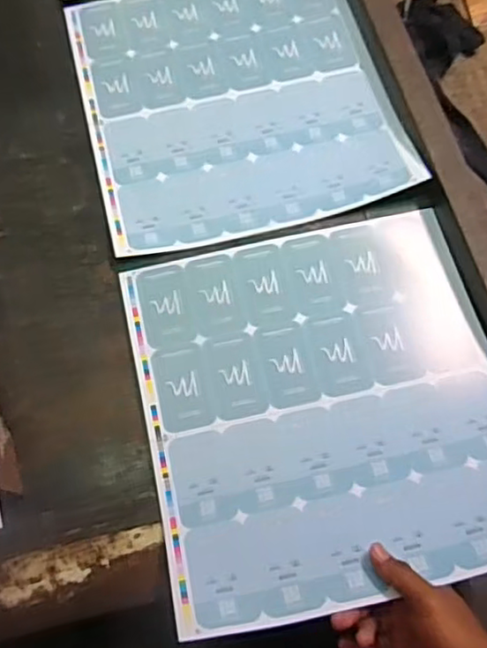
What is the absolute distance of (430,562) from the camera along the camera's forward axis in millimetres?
525

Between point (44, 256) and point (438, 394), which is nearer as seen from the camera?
point (438, 394)

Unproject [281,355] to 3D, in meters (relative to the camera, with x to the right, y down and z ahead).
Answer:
(0.039, 0.035, 0.659)

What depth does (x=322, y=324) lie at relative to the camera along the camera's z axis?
2.213 feet

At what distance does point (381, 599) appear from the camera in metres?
0.51

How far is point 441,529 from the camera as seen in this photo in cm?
54.4

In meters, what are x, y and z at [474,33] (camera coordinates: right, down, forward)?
(0.281, -0.353, 0.802)

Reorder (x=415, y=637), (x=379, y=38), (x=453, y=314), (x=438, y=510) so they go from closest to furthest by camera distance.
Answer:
1. (x=415, y=637)
2. (x=438, y=510)
3. (x=453, y=314)
4. (x=379, y=38)

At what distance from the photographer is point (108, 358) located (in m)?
0.66

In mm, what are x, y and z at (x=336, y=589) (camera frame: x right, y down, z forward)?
(77, 223, 517)

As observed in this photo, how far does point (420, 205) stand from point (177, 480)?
1.366 ft

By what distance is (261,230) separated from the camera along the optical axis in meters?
0.72

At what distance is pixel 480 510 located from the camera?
551 mm

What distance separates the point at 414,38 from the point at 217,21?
9.85 inches

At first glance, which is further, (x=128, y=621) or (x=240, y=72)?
(x=240, y=72)

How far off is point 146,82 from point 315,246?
309 mm

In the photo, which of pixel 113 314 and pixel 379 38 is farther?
pixel 379 38

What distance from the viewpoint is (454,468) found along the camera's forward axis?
22.95 inches

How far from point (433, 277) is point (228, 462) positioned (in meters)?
0.30

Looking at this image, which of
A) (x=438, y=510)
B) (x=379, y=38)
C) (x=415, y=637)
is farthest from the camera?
(x=379, y=38)

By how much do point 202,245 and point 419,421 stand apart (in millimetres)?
302

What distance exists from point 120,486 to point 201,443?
3.50 inches

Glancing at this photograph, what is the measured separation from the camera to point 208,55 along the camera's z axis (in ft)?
2.68
